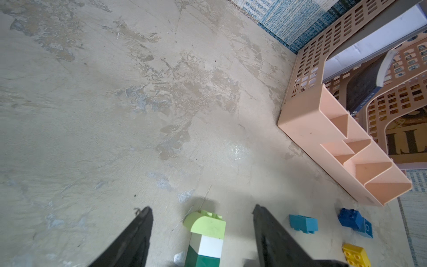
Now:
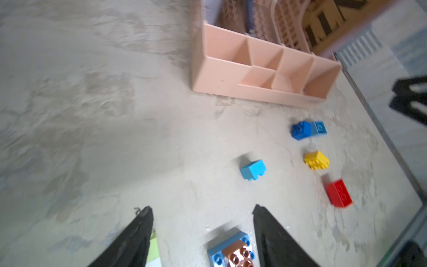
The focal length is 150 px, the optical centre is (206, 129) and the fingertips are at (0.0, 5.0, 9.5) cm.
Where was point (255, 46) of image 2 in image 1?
[350, 125]
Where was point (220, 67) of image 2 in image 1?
[321, 124]
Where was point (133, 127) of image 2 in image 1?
[230, 125]
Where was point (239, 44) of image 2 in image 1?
[338, 115]
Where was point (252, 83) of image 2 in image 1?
[329, 151]
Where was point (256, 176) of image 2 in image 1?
[308, 230]
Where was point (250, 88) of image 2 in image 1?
[327, 154]
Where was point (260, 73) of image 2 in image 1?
[342, 147]
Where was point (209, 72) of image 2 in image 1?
[307, 121]
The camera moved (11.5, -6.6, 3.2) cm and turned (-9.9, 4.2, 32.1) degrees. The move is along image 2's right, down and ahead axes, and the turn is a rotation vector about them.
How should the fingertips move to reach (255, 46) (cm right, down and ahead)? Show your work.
Match in image 1: (350, 125)
Lens distortion: small
Corrected for the turn = (350, 125) rotated by (9.9, -4.2, -32.1) degrees = (308, 27)
Shift in x = 308 - 255 = 53 px
Pixels from centre = 308 - 206 = 102 px
Depth = (focal length × move right - pixels from centre × move ahead) / shift = (150 × 11.5 - 102 × 3.2) / 53 = (1725 - 326.4) / 53 = 1398.6 / 53 = 26.4 cm
Right of the camera ≈ 8.8 cm
Down from the camera ≈ -13.8 cm
From the fingertips = (right, down, depth) - fingertips = (8.8, -13.8, 26.4) - (0.0, 5.0, 9.5) = (8.8, -18.8, 16.9) cm
Between the fingers? no
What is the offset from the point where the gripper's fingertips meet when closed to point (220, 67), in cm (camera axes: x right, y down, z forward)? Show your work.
Match in image 1: (321, 124)
Lens distortion: small
Corrected for the turn = (321, 124) rotated by (9.9, -4.2, -32.1) degrees = (284, 41)
Shift in x = 284 - 220 = 64 px
Pixels from centre = 284 - 206 = 78 px
Depth = (focal length × move right - pixels from centre × move ahead) / shift = (150 × 11.5 - 78 × 3.2) / 64 = (1725 - 249.6) / 64 = 1475.4 / 64 = 23.1 cm
Right of the camera ≈ 2.2 cm
Down from the camera ≈ -8.9 cm
From the fingertips = (right, down, depth) - fingertips = (2.2, -8.9, 23.1) - (0.0, 5.0, 9.5) = (2.2, -13.9, 13.6) cm
Between the fingers? no
